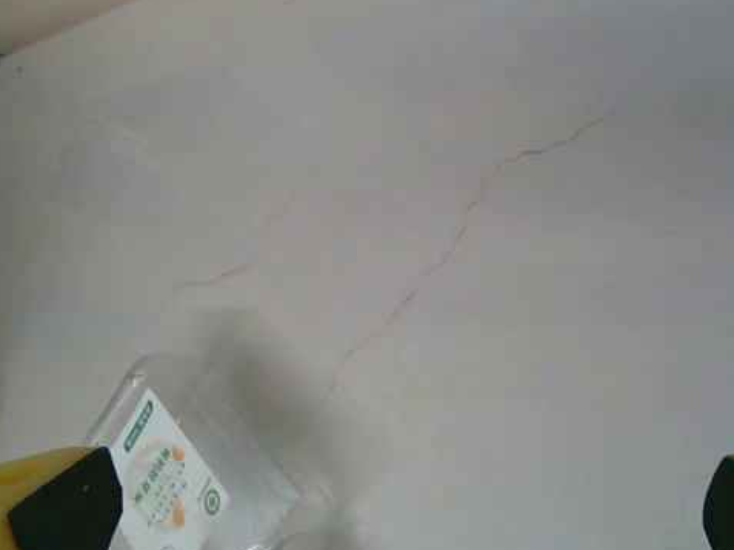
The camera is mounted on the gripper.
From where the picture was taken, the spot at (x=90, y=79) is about 585 millimeters away.
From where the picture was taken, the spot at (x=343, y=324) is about 336 millimeters away.
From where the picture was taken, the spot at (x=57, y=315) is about 495 millimeters away.
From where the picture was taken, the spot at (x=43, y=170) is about 582 millimeters away.
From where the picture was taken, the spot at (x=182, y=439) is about 304 millimeters away.
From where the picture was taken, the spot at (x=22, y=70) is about 682 millimeters away.
